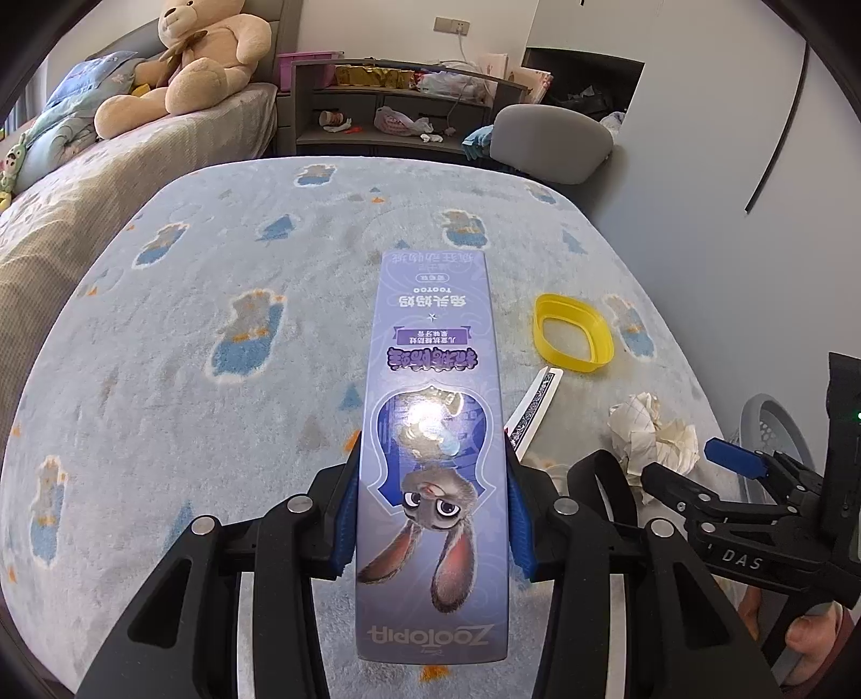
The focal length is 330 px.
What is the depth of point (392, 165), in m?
0.432
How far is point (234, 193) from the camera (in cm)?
33.0
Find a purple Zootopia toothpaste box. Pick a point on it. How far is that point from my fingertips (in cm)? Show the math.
Where the fingertips would meet: at (432, 453), depth ≈ 13.1 cm
Purple Zootopia toothpaste box: at (431, 527), depth ≈ 8.3 cm
Forward = object depth − fingertip depth = 8.3 − 13.1 = -4.8 cm
Right of the fingertips ≈ 0.0 cm
Down from the fingertips ≈ 0.9 cm
Straight-line distance = √(forward² + right² + down²) = √((-4.8)² + 0.0² + 0.9²) = 4.9 cm
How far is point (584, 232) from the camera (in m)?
0.407
